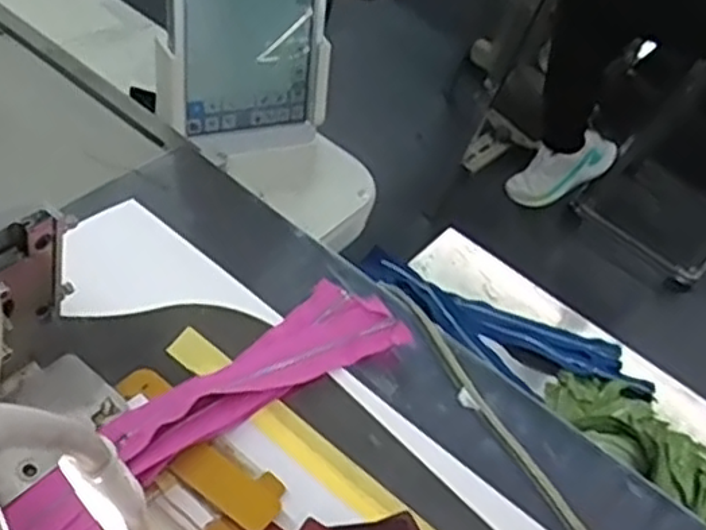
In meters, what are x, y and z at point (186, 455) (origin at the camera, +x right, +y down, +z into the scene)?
(-0.089, 0.102, 0.423)

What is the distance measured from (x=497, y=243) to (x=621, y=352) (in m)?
1.16

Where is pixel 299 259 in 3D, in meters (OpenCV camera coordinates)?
(-0.037, -0.004, 0.565)

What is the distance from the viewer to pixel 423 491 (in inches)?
18.24

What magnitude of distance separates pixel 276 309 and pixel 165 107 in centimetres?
27.2

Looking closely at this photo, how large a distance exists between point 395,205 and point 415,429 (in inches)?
60.83

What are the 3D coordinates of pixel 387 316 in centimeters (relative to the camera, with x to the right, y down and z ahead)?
(2.2, 3.4, 53.6)

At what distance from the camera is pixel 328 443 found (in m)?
0.46

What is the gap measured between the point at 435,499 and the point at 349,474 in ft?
0.17

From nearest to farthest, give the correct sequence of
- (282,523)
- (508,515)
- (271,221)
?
(282,523)
(508,515)
(271,221)

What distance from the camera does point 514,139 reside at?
231.3cm

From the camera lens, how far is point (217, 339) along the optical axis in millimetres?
492

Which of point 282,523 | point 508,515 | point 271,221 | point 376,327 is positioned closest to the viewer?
point 282,523

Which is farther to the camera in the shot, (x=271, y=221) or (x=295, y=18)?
(x=295, y=18)

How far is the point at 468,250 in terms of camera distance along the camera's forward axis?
3.387 ft

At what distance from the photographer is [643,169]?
228.7 centimetres

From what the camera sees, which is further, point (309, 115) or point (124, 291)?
point (309, 115)

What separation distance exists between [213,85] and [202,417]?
0.39m

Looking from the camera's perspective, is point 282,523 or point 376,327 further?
point 376,327

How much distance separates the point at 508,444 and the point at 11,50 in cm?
49.0

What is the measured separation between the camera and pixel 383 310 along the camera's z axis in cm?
54.0

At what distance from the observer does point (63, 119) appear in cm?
59.9

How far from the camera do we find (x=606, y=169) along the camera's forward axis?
209.6 centimetres
